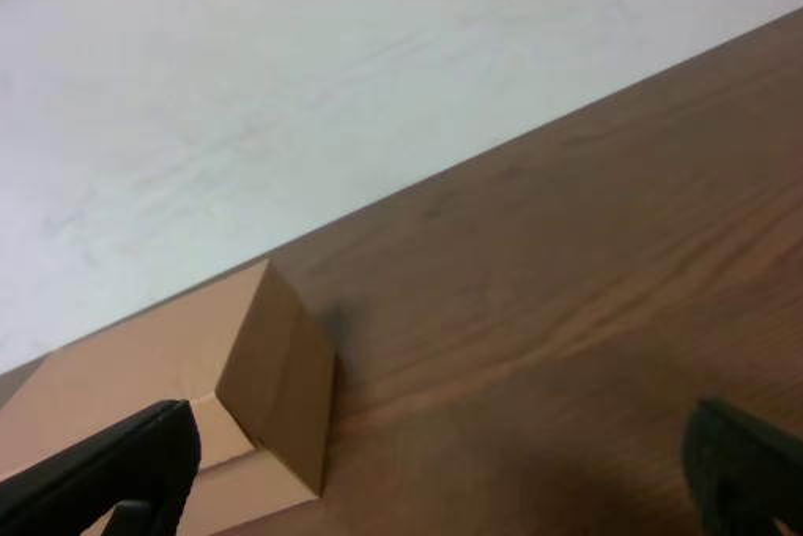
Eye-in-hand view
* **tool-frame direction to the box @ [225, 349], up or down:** Down.
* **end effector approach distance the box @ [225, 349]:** 16.4 centimeters.
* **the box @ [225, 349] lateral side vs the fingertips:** Left.
